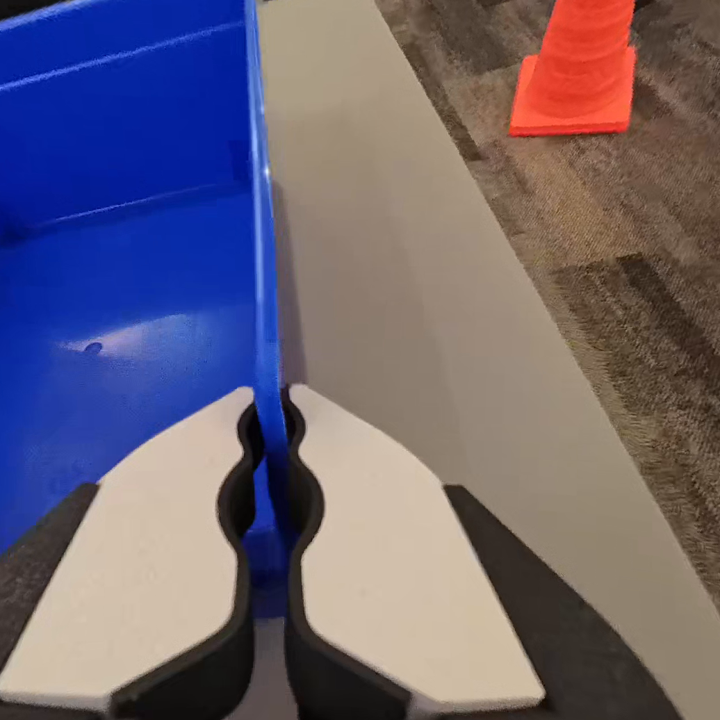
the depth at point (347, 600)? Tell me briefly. The photo places point (347, 600) at a depth of 0.071 meters.
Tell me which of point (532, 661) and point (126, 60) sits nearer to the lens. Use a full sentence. Between point (532, 661) and point (126, 60), the one closer to the camera is point (532, 661).
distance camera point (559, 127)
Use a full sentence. From the viewpoint of this photo, point (559, 127) is 1.698 meters away.
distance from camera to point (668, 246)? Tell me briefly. In camera coordinates, point (668, 246) has a depth of 1.380 meters.
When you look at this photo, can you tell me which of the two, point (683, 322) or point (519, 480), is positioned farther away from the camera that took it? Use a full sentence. Of point (683, 322) and point (519, 480), the one sitting further away is point (683, 322).
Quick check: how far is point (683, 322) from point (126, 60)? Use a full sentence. The direct distance between point (683, 322) and point (126, 60) works out to 1.186 meters.
